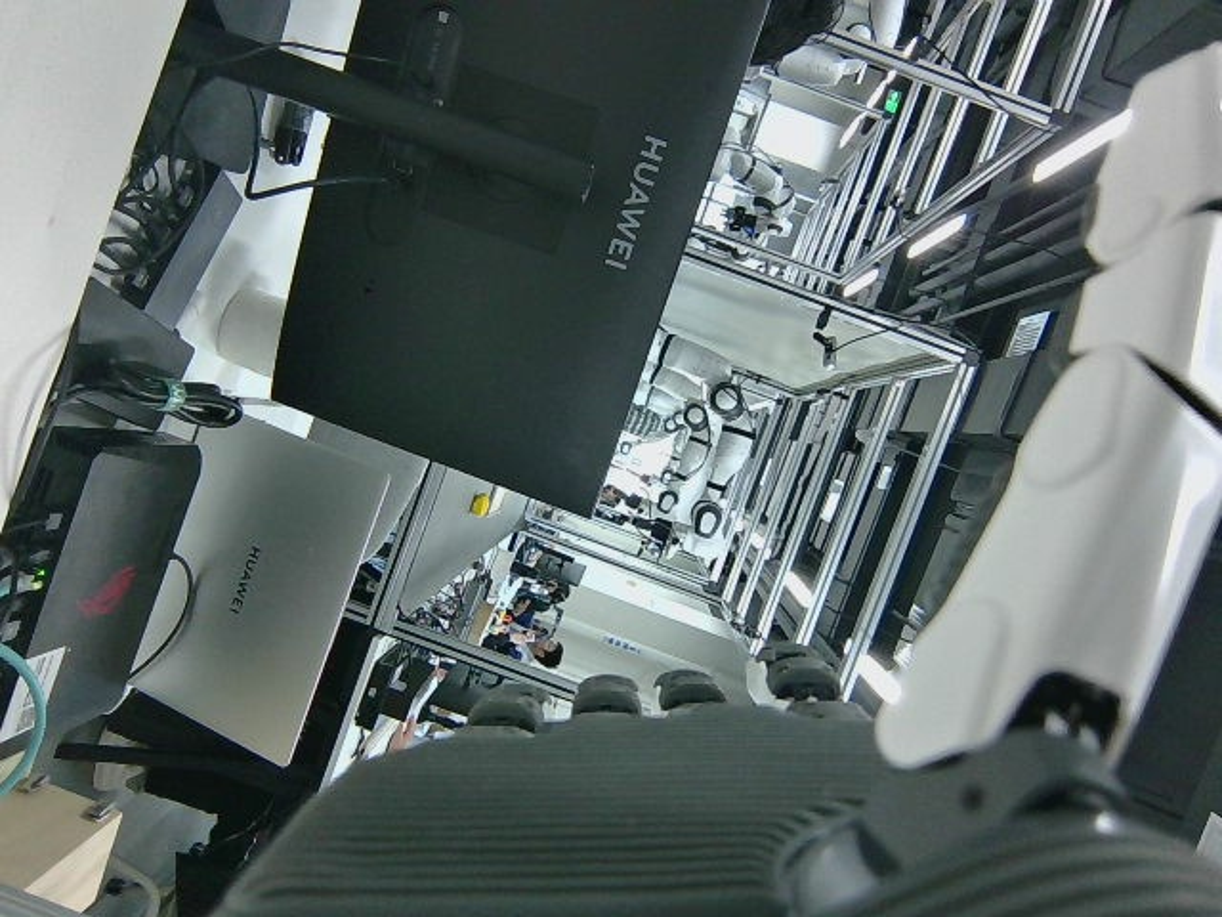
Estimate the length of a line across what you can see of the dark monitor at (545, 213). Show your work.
Real size ≈ 31.5 cm
Endpoints: (327, 138), (679, 259)
Apparent size = √((679 - 327)² + (259 - 138)²) = 372 px
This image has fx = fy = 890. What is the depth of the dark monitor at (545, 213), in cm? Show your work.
Distance = focal length · real size / apparent size = 890 · 31.5 / 372 = 75.4 cm
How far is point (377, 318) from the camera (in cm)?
76.5
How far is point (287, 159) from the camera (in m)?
0.868
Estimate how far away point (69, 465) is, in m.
0.657
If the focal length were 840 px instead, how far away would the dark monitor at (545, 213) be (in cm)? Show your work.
Distance = focal length · real size / apparent size = 840 · 31.5 / 372 = 71.1 cm
